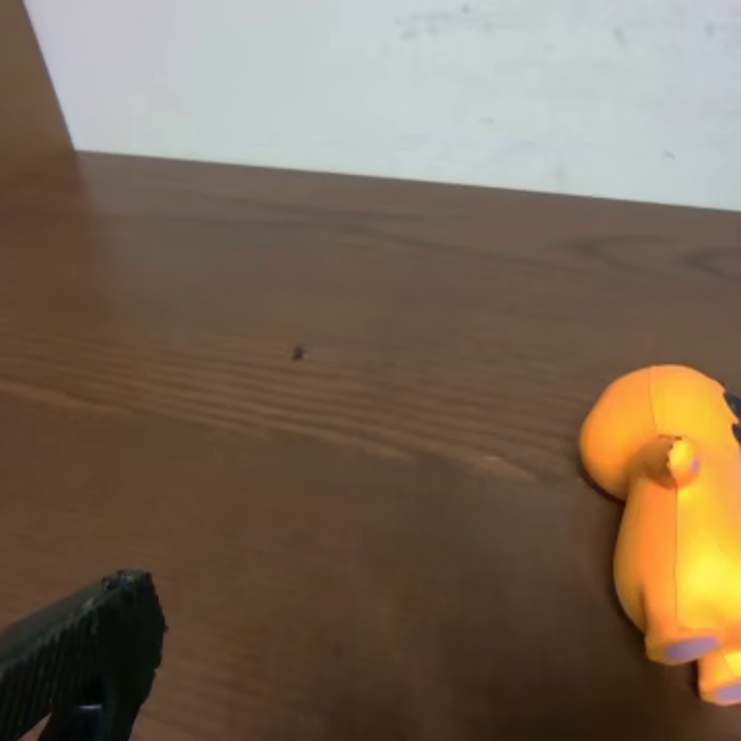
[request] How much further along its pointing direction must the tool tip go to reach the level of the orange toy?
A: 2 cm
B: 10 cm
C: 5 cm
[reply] B
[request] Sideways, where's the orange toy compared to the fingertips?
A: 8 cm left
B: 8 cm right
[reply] B
